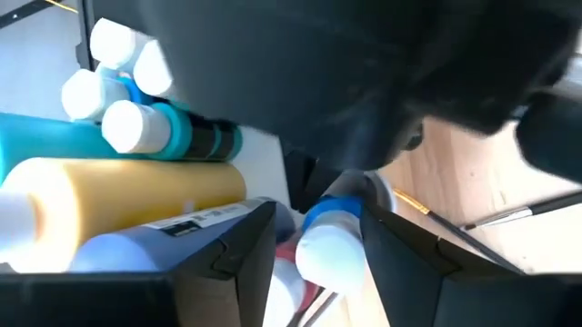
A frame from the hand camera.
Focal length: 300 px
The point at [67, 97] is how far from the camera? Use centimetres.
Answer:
15.6 cm
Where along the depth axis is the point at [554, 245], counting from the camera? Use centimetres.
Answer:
17.2 cm
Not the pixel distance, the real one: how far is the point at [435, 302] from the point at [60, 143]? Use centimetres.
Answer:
16.7 cm
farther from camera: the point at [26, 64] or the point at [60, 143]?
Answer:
The point at [26, 64]
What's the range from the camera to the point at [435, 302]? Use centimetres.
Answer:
6.1 cm
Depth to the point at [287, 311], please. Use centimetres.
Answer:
11.4 cm
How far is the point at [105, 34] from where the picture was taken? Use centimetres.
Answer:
14.9 cm
